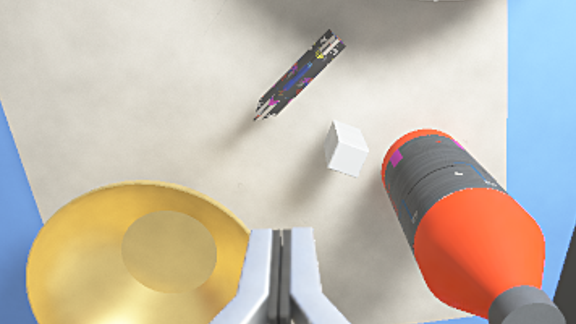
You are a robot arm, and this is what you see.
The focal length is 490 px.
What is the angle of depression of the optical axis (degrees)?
Approximately 70 degrees.
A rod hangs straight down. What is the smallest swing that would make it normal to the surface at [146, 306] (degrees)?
Approximately 38 degrees.
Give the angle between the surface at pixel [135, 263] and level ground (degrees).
Approximately 1 degree.
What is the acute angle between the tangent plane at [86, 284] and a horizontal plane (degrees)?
Approximately 44 degrees.
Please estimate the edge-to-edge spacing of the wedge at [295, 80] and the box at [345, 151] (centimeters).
Approximately 3.3 cm.
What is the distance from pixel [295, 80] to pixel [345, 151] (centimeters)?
Approximately 6.0 cm.
